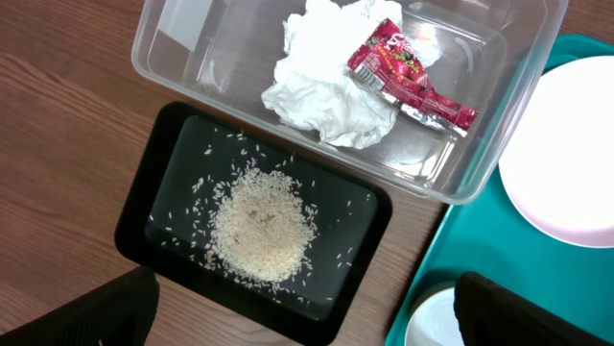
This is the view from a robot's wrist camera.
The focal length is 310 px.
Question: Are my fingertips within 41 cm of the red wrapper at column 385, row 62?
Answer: Yes

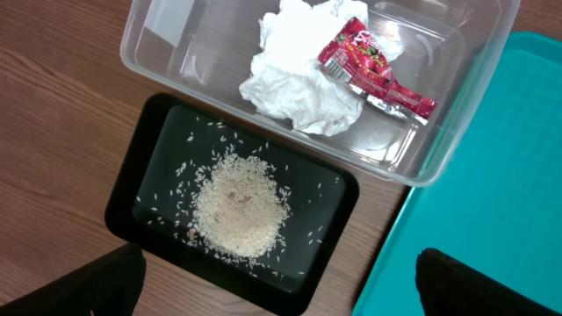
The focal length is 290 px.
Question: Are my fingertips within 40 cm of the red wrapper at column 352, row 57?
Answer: Yes

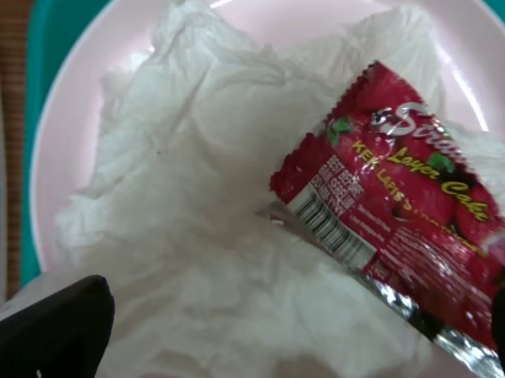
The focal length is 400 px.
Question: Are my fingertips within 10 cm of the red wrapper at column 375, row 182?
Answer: Yes

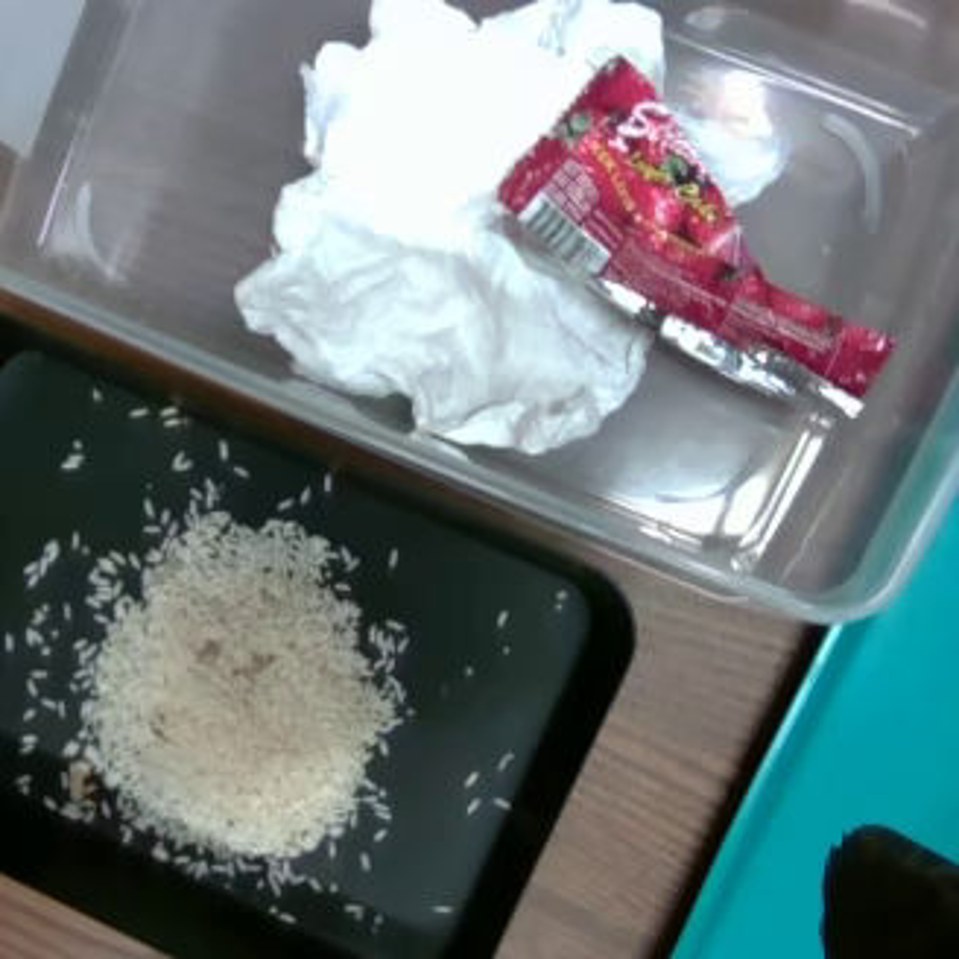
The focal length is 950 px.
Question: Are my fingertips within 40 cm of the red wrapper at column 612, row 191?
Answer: Yes

